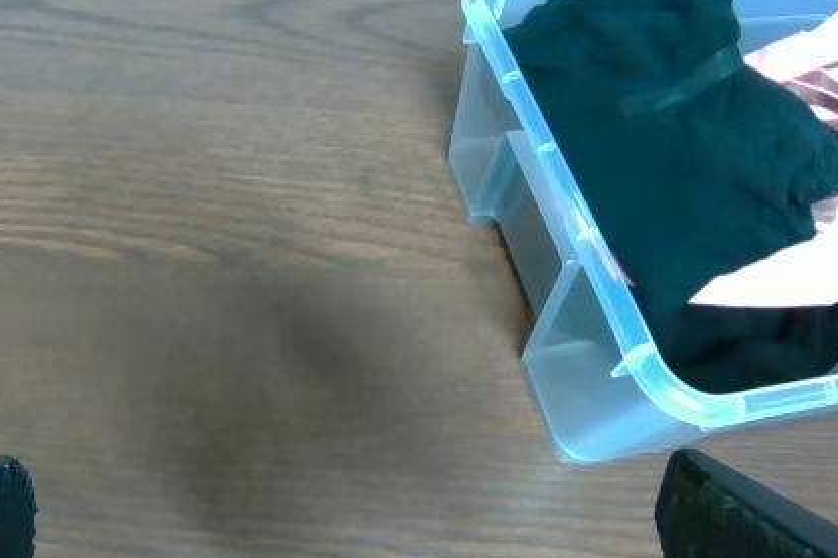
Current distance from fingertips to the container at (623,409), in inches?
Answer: 9.6 inches
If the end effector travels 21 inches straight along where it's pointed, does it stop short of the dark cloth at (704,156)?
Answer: nope
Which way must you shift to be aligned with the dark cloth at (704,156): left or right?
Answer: right
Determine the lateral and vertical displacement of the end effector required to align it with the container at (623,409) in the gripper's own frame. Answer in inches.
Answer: right: 5.2 inches, down: 4.7 inches
